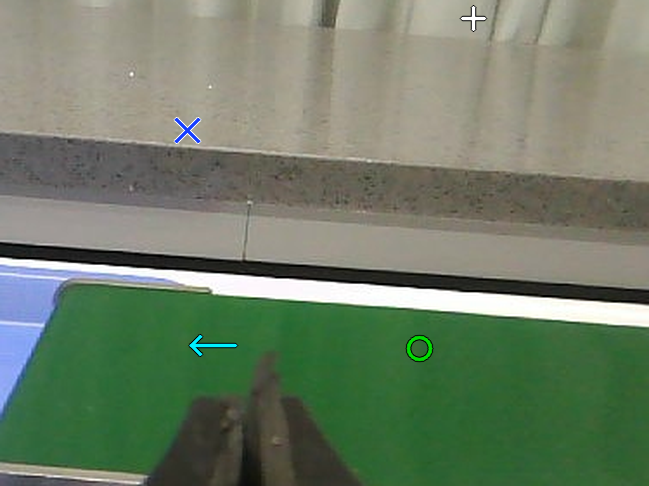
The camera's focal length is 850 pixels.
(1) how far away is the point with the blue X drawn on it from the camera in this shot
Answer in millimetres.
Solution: 618 millimeters.
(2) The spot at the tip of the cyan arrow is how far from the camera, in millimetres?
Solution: 387 millimeters.
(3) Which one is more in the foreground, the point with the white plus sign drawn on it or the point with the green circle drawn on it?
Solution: The point with the green circle drawn on it.
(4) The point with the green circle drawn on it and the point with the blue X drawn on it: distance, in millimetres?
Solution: 287 millimeters.
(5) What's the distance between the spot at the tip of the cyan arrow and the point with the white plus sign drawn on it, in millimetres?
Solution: 885 millimeters.
